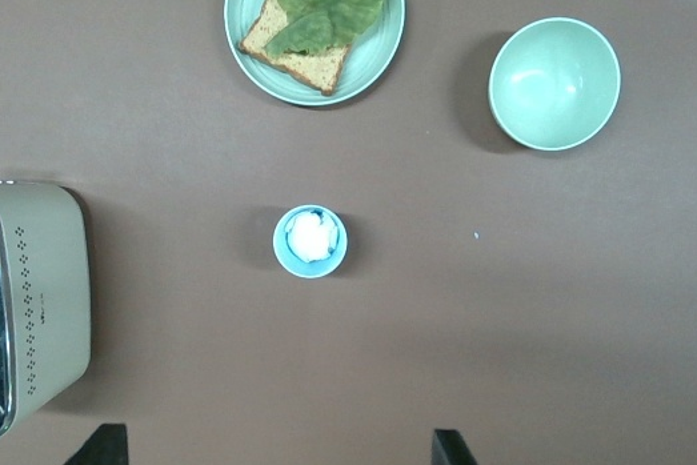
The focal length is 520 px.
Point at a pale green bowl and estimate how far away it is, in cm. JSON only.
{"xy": [556, 69], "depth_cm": 57.0}
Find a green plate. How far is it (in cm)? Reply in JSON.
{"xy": [372, 52], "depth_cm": 58.4}
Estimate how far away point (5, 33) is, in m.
0.606
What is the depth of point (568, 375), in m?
0.634
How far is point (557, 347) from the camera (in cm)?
63.0
